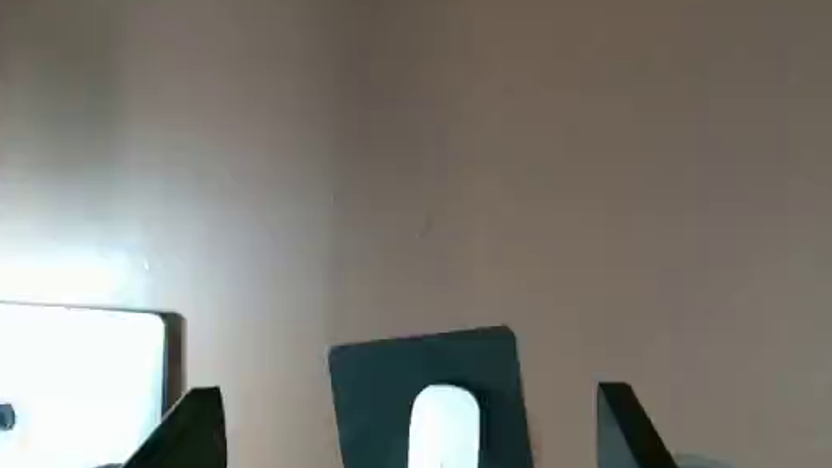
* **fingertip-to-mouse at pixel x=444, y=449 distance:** 40.2 centimetres
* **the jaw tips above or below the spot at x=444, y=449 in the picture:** above
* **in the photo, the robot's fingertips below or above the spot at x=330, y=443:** above
